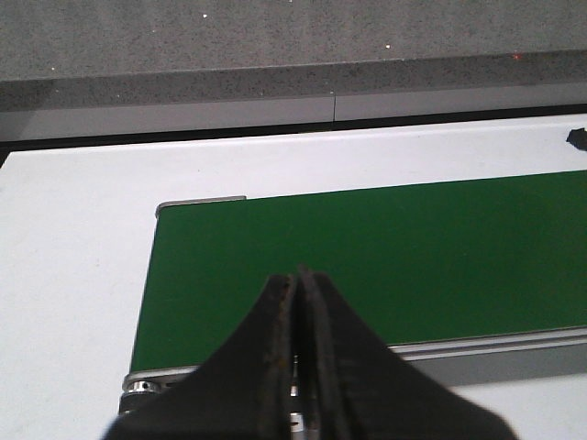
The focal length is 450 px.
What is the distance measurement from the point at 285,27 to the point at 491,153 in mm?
302

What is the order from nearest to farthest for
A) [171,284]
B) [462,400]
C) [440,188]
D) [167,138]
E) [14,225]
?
[462,400] → [171,284] → [440,188] → [14,225] → [167,138]

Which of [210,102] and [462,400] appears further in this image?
[210,102]

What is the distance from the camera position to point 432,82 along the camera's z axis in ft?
1.79

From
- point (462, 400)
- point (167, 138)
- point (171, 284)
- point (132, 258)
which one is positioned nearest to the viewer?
point (462, 400)

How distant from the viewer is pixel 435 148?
0.55m

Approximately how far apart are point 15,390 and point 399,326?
298 mm

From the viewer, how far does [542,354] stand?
31.7 centimetres

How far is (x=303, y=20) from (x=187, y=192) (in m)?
0.28

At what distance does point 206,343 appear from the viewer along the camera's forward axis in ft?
0.99

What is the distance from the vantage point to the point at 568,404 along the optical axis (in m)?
0.33

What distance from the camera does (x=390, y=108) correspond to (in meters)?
0.57

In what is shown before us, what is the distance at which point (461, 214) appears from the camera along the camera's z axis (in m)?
0.38

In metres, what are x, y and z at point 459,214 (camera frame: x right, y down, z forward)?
(0.138, 0.013, 0.376)

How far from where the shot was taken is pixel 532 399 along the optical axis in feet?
1.08

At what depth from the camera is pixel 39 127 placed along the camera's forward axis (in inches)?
21.97

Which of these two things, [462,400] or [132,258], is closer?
[462,400]

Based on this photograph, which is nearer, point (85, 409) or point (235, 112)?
point (85, 409)

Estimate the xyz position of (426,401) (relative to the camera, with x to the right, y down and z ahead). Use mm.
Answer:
(18, 28, 63)

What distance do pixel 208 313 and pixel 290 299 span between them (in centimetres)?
23.3

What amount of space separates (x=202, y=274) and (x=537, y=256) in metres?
0.26

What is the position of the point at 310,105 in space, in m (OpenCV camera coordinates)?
(0.020, -0.117, 0.560)

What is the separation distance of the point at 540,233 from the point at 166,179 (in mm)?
384
